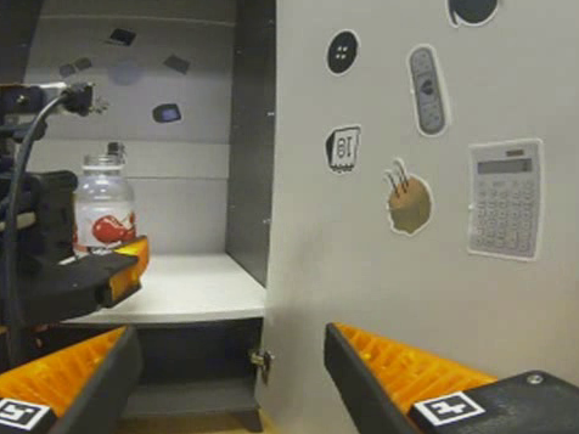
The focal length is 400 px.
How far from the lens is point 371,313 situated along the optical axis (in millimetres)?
245

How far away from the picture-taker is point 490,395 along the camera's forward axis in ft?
0.267

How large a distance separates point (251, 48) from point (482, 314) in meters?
0.535

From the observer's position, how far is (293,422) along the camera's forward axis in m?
0.367

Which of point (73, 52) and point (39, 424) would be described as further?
point (73, 52)

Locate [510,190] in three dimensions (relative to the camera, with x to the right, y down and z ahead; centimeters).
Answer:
(9.5, -1.0, 14.7)

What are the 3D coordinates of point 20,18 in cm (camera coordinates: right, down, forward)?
(-41.4, -35.2, 42.2)

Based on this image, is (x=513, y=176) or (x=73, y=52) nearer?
(x=513, y=176)

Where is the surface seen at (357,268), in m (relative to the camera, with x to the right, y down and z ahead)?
(0.047, 0.040, 0.263)

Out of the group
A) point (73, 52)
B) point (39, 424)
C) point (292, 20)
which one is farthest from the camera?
point (73, 52)

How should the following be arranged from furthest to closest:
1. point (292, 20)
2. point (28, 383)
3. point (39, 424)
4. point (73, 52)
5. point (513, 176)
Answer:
point (73, 52) > point (292, 20) > point (513, 176) > point (28, 383) > point (39, 424)

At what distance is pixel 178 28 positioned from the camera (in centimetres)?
62.4

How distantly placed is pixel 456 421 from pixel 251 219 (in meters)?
0.502

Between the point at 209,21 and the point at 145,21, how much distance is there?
0.126 meters

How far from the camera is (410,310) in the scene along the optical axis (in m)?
0.209

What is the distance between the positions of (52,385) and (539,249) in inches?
7.12

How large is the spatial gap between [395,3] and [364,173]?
12.7cm

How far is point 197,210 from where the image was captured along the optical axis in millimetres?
699

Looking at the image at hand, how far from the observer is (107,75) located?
592mm

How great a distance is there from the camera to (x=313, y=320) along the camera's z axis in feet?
1.069

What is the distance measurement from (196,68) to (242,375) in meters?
0.620

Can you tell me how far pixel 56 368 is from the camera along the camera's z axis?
102 mm
